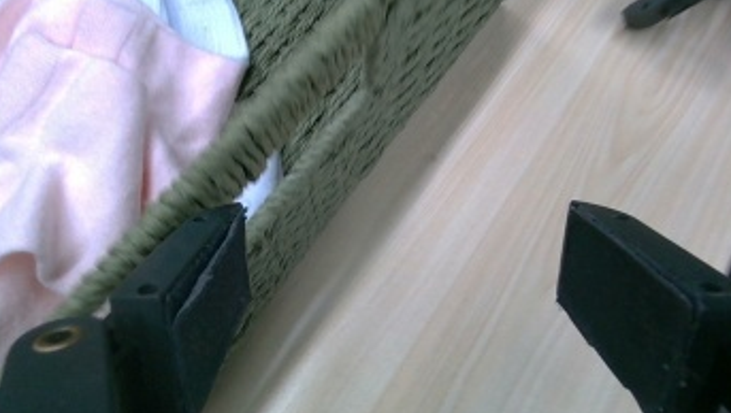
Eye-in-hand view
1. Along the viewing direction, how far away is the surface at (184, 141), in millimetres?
188 mm
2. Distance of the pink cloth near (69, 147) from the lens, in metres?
0.162 m
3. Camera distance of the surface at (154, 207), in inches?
3.1 in
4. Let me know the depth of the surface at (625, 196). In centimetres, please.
23.6 cm
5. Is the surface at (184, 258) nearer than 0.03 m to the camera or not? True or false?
False
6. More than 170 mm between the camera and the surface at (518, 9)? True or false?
True
